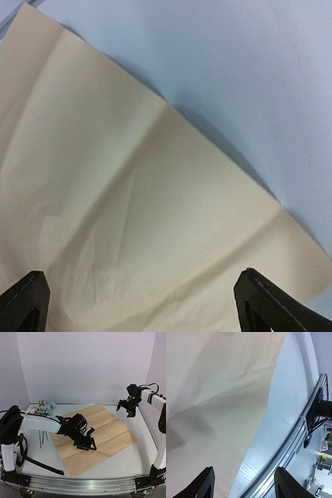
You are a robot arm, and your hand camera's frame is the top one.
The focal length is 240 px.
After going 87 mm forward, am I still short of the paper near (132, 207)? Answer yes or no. yes
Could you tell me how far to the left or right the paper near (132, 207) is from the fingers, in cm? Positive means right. -1
